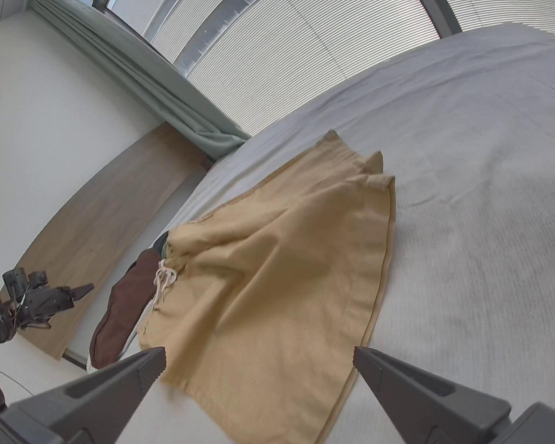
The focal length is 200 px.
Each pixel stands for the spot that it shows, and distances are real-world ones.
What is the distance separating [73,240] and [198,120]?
0.976 metres

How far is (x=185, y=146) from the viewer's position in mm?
1280

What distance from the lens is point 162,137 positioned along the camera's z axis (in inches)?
46.11

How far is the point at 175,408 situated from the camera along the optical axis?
0.494ft

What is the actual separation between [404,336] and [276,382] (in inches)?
3.88

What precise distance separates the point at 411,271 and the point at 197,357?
23.2 centimetres

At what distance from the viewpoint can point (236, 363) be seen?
15.9 cm

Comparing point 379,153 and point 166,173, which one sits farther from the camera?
point 166,173

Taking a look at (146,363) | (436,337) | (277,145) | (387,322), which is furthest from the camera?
(277,145)

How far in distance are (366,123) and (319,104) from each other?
1.582 ft

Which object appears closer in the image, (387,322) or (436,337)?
(436,337)

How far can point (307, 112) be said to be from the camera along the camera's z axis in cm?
74.7

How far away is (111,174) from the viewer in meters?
0.873

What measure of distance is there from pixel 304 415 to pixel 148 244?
110.1 centimetres

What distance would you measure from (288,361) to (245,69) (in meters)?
1.324

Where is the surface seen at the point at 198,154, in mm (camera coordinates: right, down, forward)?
(-549, -492, 1350)

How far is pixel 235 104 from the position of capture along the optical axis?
116.1cm

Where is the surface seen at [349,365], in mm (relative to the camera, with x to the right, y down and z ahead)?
(49, 90, 107)

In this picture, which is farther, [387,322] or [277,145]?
[277,145]

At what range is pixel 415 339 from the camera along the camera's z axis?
3.74 inches

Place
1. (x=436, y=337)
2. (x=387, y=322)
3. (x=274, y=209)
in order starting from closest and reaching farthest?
1. (x=436, y=337)
2. (x=387, y=322)
3. (x=274, y=209)

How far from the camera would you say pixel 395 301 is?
0.120 m

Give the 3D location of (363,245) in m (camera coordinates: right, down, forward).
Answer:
(0.069, 0.017, 0.155)
